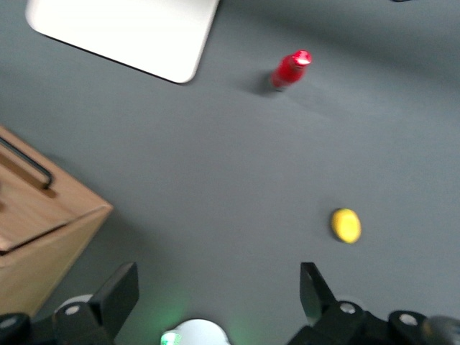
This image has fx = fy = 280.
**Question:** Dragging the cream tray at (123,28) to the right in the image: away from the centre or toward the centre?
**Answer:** Toward the centre

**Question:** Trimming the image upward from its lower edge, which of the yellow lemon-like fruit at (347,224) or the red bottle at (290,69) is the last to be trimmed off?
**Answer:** The red bottle

